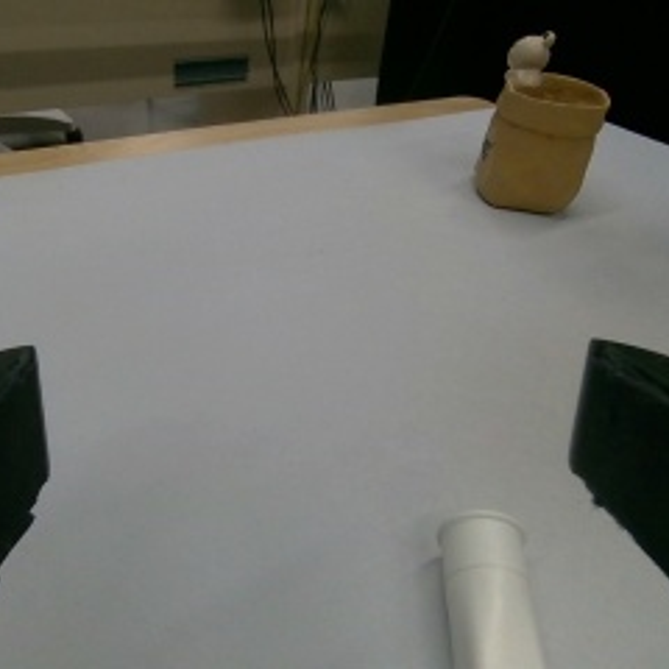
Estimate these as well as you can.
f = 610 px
**The tan fabric pouch at column 542, row 137 is how far from the white tube at column 491, row 592, in inches?**
12.5 inches

**Quick one: is the tan fabric pouch at column 542, row 137 under 4 inches wide?**
Yes

**Find which of the tan fabric pouch at column 542, row 137 and the white tube at column 491, row 592 lies farther from the camera.**
The tan fabric pouch

